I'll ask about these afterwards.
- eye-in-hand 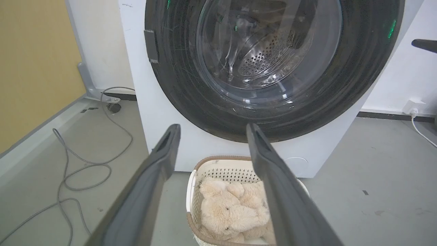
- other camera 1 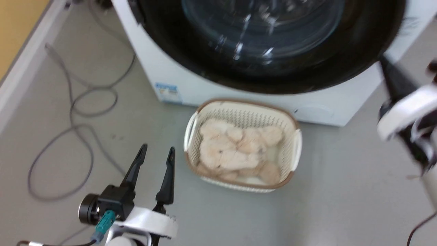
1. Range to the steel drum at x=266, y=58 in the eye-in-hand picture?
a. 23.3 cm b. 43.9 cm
b
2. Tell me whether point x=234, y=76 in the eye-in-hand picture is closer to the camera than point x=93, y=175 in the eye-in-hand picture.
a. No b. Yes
b
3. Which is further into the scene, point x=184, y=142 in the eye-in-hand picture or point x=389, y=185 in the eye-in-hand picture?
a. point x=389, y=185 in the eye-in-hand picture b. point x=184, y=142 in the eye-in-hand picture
a
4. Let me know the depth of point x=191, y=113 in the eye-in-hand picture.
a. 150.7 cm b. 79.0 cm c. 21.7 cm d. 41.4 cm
d
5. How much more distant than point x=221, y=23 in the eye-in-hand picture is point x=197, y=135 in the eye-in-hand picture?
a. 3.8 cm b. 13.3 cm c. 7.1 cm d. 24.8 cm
b
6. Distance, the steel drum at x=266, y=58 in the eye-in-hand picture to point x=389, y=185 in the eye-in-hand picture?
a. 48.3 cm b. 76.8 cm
b
